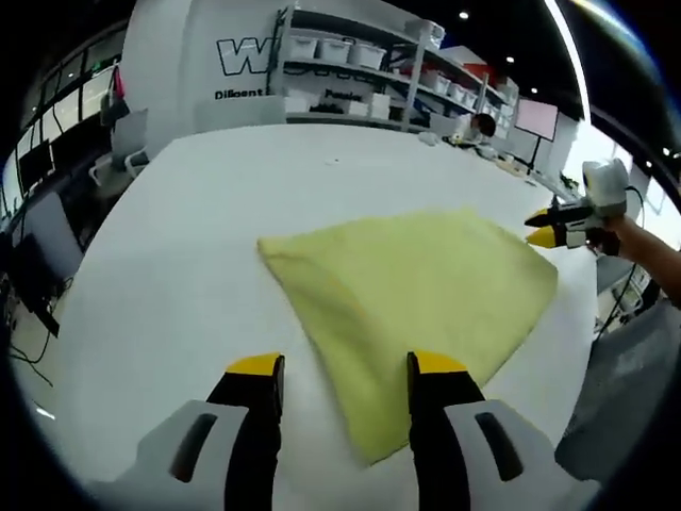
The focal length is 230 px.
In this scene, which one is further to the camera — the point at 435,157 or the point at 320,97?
the point at 320,97

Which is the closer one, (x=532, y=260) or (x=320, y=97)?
(x=532, y=260)

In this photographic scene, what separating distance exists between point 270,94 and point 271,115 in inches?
53.39

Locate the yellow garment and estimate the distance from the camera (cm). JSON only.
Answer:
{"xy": [426, 287], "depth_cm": 20.2}

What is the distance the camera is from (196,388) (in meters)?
0.10

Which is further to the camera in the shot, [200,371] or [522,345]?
[522,345]

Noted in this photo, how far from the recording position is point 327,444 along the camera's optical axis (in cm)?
9.5

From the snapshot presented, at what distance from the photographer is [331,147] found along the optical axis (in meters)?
0.56

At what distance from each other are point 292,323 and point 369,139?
2.492ft

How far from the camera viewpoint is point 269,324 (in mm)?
154

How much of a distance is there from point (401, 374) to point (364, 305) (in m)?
0.06

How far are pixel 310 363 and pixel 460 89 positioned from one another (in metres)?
3.70

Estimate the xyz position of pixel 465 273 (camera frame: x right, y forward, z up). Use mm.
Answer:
(135, 227, -20)

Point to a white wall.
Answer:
(202, 53)

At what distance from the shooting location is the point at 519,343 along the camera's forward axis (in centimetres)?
15.8

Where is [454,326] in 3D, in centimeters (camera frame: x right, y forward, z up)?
(9.4, 17.0, -6.1)

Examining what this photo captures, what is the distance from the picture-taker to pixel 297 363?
0.13 m

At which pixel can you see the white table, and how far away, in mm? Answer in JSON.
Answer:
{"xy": [170, 266], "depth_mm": 176}

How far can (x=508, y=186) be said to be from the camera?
67.4 cm

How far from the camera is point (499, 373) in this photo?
13.5 centimetres

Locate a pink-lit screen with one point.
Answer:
(537, 117)
